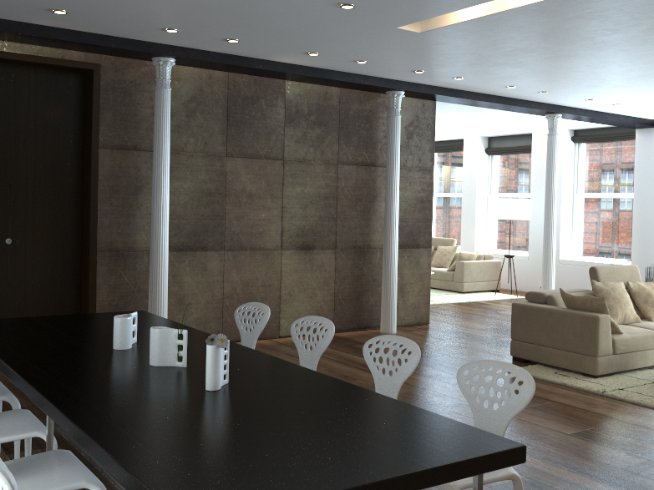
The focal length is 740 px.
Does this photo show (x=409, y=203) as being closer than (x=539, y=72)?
No

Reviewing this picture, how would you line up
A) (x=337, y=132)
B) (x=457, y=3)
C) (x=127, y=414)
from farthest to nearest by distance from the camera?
(x=337, y=132), (x=457, y=3), (x=127, y=414)

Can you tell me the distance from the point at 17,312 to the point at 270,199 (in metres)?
2.83

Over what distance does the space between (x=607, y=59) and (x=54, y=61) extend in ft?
17.3

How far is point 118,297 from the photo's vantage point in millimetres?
7264

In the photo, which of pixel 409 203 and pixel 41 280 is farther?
pixel 409 203

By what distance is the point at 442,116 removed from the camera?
11.9m

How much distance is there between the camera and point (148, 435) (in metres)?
2.44

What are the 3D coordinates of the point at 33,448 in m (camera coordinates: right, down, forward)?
(-1.76, 1.22, 4.45)

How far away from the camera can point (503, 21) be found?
5811mm

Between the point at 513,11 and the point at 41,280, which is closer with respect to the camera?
the point at 513,11

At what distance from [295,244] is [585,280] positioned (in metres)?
6.58

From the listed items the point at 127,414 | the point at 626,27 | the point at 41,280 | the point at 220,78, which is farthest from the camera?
the point at 220,78

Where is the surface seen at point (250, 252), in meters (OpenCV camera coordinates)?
(-0.83, 0.08, 8.10)

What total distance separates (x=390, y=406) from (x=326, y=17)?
12.5 feet

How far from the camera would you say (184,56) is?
7051 millimetres

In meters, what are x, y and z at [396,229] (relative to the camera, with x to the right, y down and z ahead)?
(0.83, -0.19, 8.87)

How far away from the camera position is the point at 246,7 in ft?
18.3

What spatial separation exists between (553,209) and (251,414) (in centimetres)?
864

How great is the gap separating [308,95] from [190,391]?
19.3 ft

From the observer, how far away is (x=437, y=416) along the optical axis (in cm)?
277

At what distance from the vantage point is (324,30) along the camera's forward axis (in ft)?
20.5

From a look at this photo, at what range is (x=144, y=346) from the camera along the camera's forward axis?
3.91m
